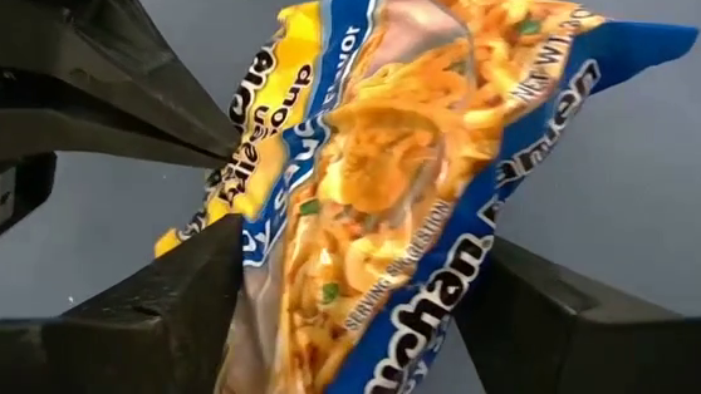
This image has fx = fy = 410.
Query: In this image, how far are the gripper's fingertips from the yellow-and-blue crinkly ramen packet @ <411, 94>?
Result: About 1.6in straight-line.
